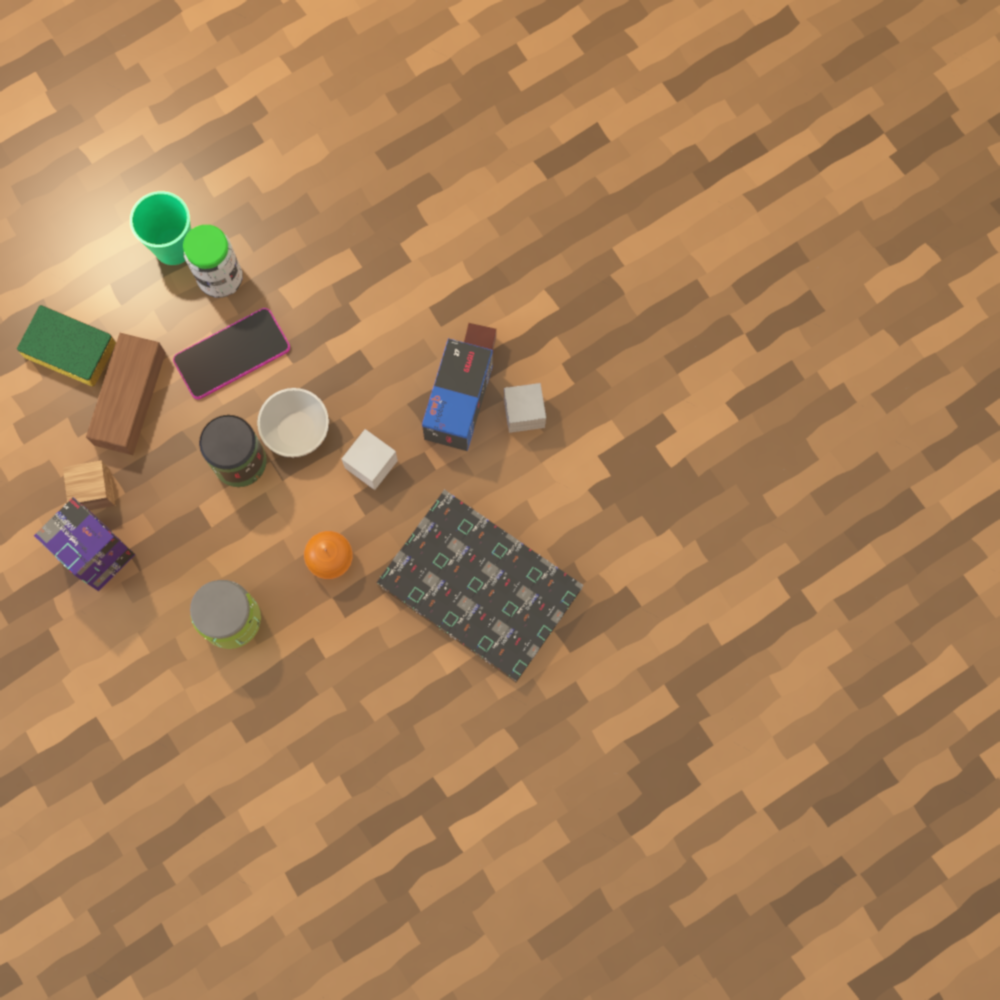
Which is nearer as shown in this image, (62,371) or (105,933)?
(105,933)

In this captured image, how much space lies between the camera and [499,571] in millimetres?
2050

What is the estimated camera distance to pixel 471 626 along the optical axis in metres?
2.033

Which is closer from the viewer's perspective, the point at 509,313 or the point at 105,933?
the point at 105,933

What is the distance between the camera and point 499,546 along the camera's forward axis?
6.749 ft

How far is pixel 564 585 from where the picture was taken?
2.046 m

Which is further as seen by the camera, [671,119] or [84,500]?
[671,119]

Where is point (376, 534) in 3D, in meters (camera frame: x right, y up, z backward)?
(-0.168, -0.047, -2.085)

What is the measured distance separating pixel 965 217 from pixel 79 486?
4.253ft

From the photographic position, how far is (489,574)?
6.721ft

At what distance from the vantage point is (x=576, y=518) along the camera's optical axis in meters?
2.092

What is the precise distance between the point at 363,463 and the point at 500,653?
31.3 centimetres

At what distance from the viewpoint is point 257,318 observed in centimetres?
214.4

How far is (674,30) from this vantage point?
7.405 ft

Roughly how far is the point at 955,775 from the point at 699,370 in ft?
2.112

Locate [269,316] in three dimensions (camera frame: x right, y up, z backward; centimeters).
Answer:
(-32.3, 25.7, -214.4)

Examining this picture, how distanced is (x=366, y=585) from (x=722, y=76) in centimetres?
90.9
